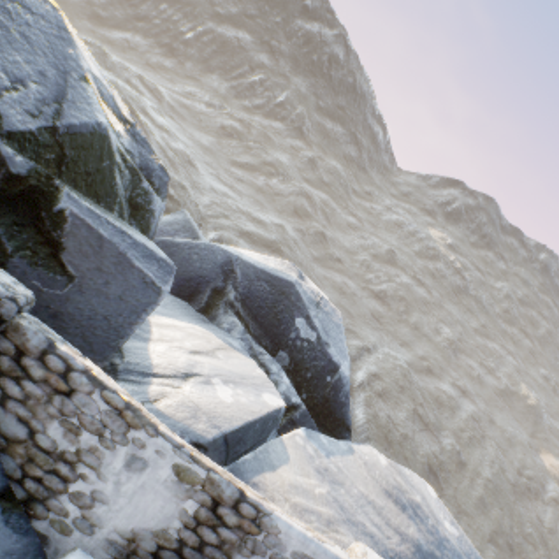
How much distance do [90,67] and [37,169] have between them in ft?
12.6

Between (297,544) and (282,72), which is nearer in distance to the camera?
(297,544)

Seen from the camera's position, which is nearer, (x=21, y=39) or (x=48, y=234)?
(x=48, y=234)

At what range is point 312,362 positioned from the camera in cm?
1694

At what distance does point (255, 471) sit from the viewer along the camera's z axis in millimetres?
10404

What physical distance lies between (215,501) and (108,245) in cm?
478

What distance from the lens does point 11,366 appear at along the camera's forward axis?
7715 millimetres

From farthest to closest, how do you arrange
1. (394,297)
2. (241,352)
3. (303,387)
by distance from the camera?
1. (394,297)
2. (303,387)
3. (241,352)

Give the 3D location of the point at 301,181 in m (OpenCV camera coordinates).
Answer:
(2.98, -11.08, 66.12)

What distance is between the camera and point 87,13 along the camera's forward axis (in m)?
67.0

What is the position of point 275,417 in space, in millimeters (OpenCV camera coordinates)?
(-30, 3072, 12355)

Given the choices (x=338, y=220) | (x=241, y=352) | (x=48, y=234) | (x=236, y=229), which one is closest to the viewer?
(x=48, y=234)

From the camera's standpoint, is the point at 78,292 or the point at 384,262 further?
the point at 384,262

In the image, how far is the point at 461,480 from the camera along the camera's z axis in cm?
3701

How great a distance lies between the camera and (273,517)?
25.5 ft

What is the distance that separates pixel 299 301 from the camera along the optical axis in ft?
56.9

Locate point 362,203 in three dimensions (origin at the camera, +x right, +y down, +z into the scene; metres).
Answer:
(12.27, -10.62, 79.56)

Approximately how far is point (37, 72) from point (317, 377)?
34.1 ft

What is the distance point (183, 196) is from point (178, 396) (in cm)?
2562

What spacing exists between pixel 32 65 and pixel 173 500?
7.91 m

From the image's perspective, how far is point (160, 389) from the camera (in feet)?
35.3

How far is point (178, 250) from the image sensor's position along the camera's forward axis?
1735 centimetres

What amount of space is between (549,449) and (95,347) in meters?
59.2
